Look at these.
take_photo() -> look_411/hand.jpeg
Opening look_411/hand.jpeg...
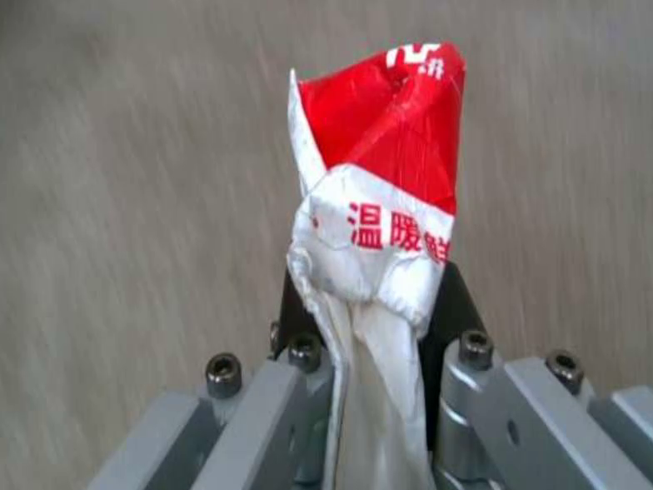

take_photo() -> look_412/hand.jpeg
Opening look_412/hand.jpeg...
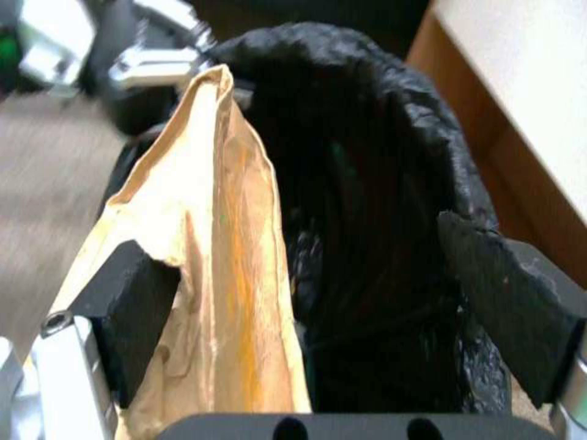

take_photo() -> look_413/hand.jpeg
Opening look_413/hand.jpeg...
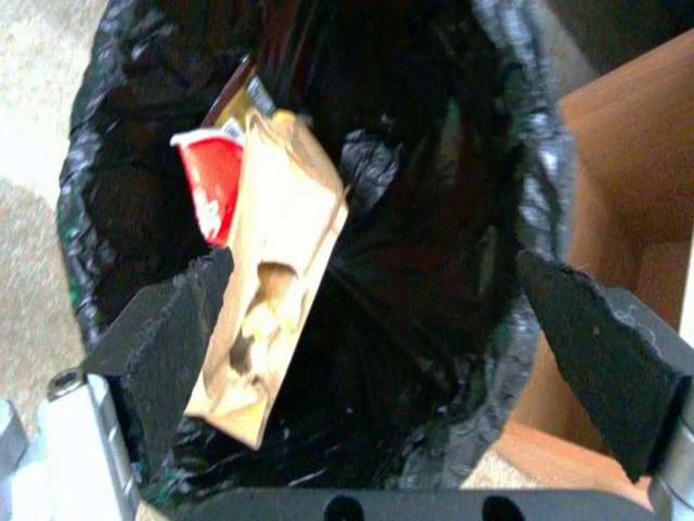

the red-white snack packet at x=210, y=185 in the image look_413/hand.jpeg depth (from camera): 11.5 in
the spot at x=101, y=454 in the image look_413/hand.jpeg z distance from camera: 2.4 in
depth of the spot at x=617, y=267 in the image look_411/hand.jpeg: 8.1 in
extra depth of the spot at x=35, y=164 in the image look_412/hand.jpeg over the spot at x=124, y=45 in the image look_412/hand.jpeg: 12.7 in
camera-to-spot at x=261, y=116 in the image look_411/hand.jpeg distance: 11.7 in
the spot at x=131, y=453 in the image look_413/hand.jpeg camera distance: 2.8 in
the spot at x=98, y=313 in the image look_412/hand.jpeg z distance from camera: 3.0 in
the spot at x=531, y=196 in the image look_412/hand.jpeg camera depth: 23.5 in
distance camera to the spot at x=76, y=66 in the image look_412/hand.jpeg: 7.1 in
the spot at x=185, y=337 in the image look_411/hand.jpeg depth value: 8.5 in
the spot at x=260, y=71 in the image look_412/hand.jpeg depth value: 8.1 in
